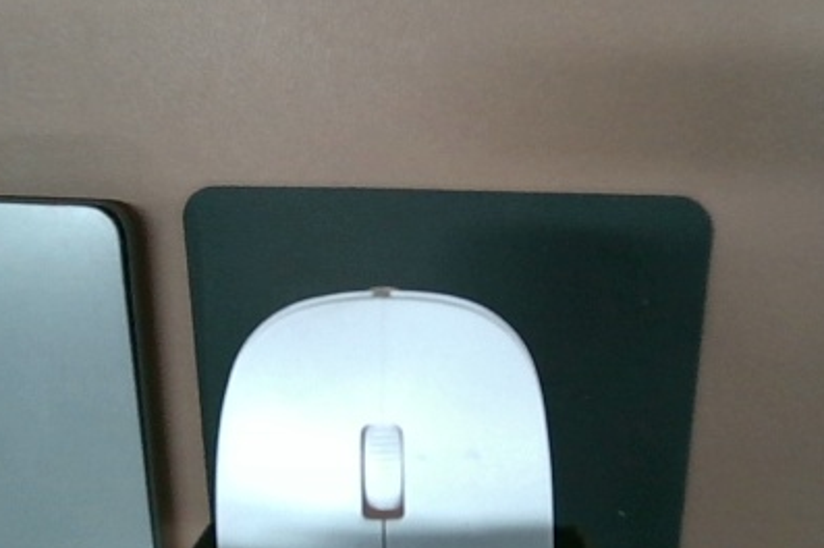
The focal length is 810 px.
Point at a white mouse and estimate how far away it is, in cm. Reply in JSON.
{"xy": [382, 459], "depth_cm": 13.1}
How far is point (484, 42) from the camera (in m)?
0.232
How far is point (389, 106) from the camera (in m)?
0.240
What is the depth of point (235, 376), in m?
0.133
